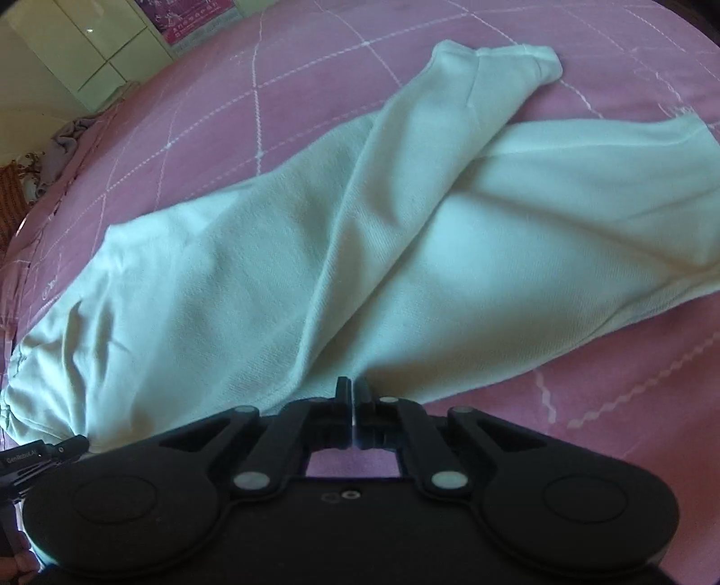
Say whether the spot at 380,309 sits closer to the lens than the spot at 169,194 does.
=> Yes
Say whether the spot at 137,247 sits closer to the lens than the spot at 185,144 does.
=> Yes
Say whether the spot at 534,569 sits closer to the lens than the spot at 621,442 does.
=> Yes
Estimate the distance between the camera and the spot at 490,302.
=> Approx. 5.8 inches
